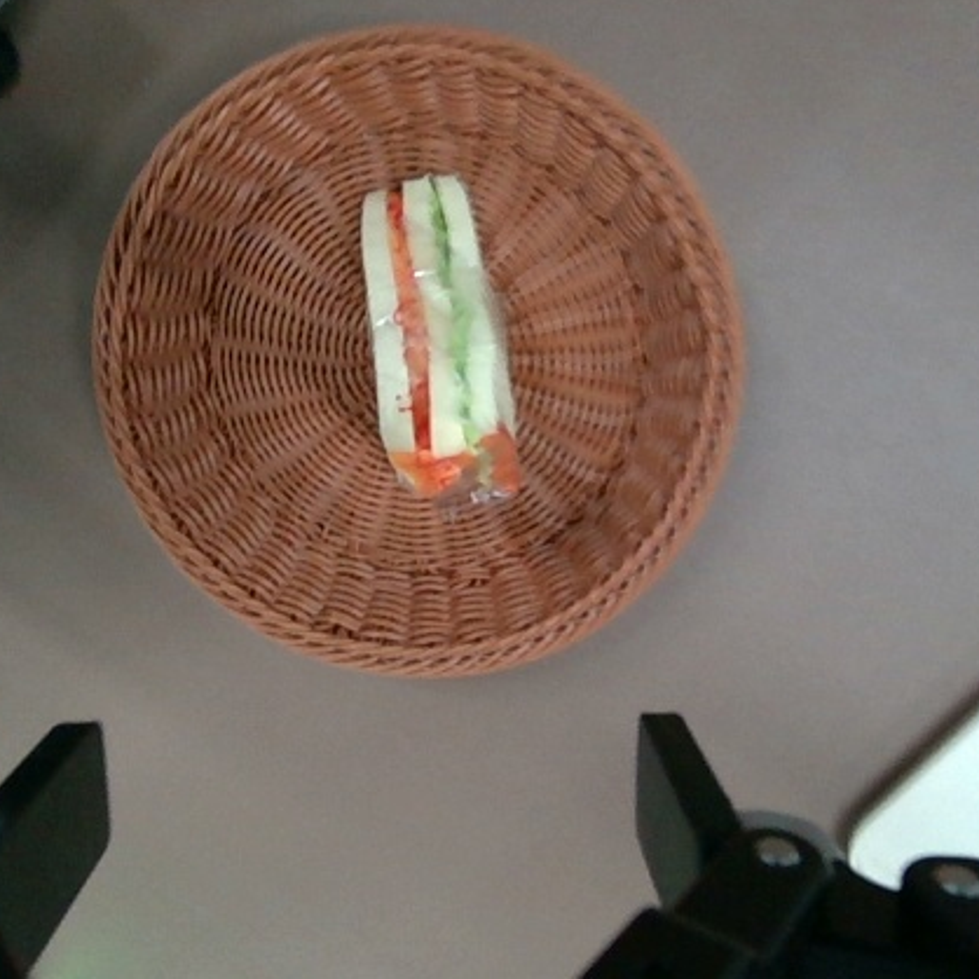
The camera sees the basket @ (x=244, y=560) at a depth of 44.7 cm.
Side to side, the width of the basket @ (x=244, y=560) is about 29.0 cm.
